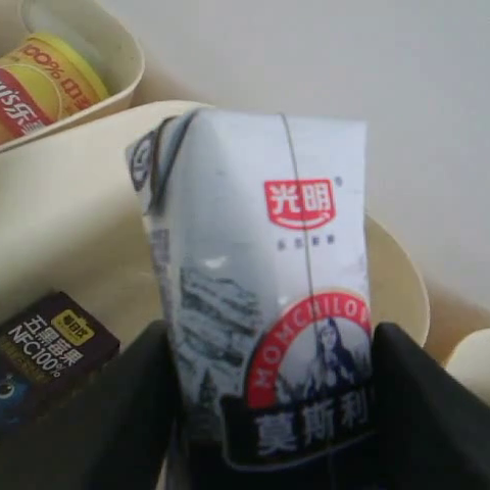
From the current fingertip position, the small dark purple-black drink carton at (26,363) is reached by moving 12.8 centimeters to the left, 8.6 centimeters down and 11.9 centimeters forward.
